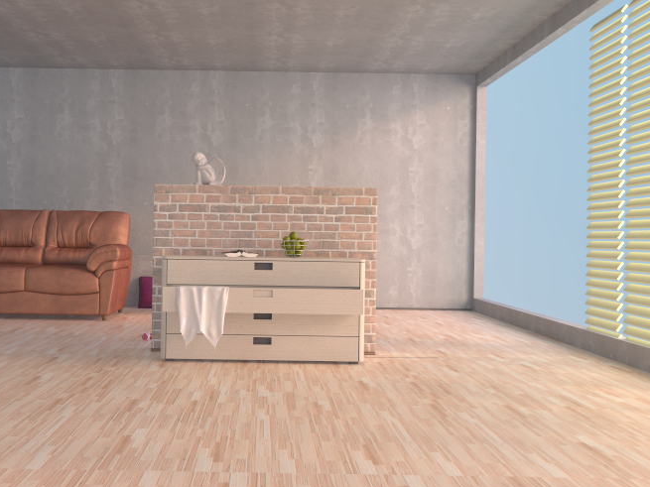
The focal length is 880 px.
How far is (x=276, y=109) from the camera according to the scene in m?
9.18

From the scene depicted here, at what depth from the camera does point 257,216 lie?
18.2 ft

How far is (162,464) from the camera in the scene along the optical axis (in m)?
2.78

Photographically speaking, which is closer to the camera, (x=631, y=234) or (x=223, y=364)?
(x=223, y=364)

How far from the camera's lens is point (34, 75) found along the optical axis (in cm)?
900

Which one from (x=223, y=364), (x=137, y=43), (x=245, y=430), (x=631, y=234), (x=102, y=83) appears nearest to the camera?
(x=245, y=430)

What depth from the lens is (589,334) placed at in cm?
602

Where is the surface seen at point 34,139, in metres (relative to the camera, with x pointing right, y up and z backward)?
(-3.04, 1.09, -9.01)

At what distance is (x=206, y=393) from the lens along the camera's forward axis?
4072 millimetres

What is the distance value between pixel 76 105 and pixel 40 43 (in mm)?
1270

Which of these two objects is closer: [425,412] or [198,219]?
[425,412]

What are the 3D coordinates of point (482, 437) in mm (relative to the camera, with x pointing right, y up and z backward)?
(581, -720, -3312)

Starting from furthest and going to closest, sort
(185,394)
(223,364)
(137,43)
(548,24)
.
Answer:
1. (137,43)
2. (548,24)
3. (223,364)
4. (185,394)

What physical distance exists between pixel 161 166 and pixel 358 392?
5456 mm

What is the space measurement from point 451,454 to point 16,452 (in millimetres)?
1461

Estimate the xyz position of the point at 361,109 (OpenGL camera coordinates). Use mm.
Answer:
(380, 1402, -9254)

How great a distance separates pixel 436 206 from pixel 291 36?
267 centimetres

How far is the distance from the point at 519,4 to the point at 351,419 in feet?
13.4

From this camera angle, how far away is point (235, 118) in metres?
9.16

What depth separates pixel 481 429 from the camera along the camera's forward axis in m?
3.45

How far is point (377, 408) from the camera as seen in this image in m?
3.83

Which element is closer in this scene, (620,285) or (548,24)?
(620,285)

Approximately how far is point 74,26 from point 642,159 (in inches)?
180
